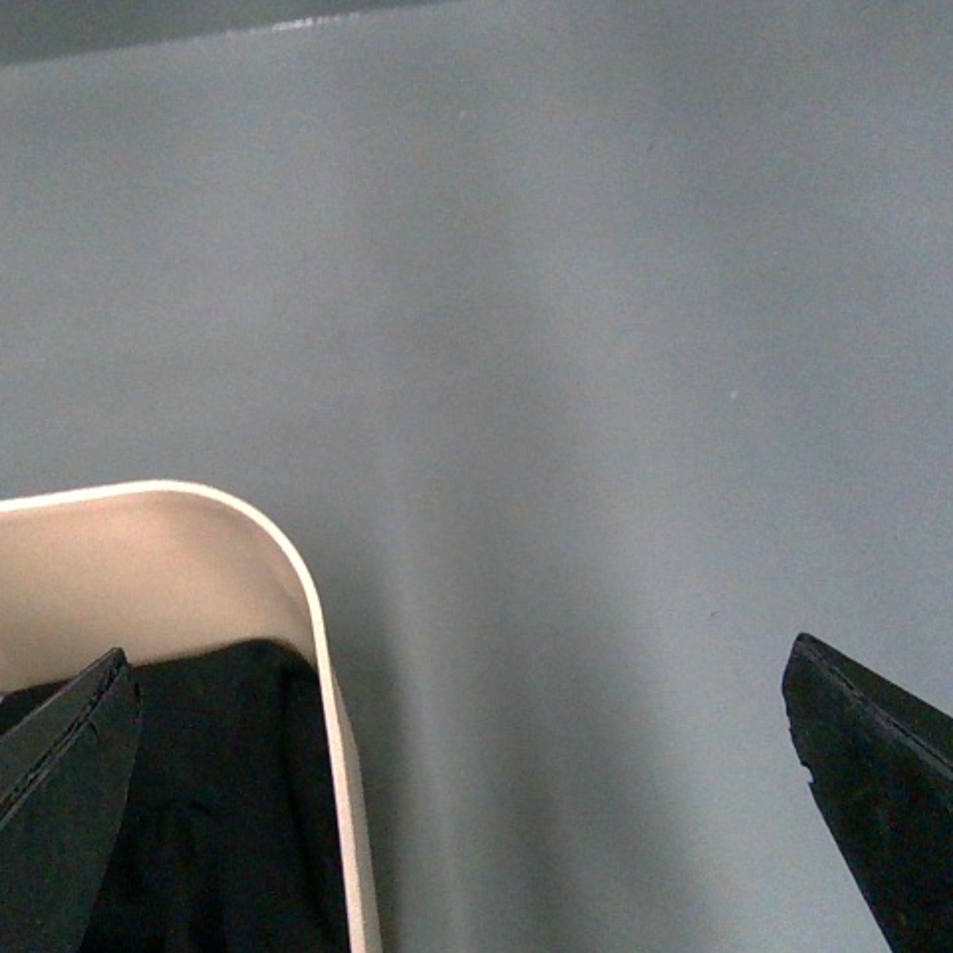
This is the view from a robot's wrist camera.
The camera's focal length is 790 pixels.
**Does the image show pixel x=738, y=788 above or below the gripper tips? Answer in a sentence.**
In the image, pixel x=738, y=788 is below the gripper tips.

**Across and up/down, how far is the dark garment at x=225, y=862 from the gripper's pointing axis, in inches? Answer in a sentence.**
To center the dark garment at x=225, y=862 on the tool axis, the gripper moves 3 inches left and 8 inches down.

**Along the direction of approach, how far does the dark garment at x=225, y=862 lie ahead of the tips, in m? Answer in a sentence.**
Projected onto the approach axis, the distance from the fingertips to the dark garment at x=225, y=862 comes to 0.11 meters.

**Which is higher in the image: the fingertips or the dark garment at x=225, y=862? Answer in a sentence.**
In the image, the fingertips appear higher than the dark garment at x=225, y=862.

